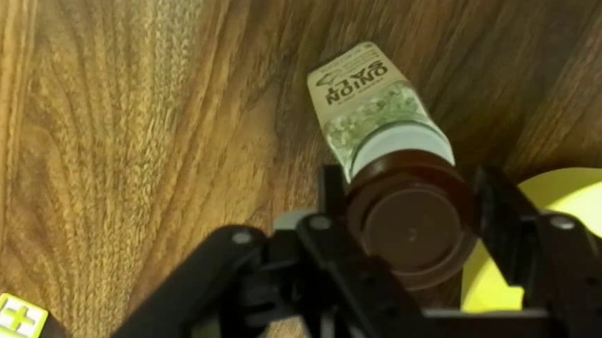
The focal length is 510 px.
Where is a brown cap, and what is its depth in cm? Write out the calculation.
Pixel: (412, 207)
Opposite edges: (366, 165), (463, 262)
Span in the image = sqrt((463 - 366)^2 + (262 - 165)^2) = 137 px
True span: about 4.5 cm
Distance = focal length * true span / span in the image = 510 * 4.5 / 137 = 16.8 cm
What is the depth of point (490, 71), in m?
0.293
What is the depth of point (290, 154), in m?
0.299
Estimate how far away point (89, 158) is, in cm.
28.5
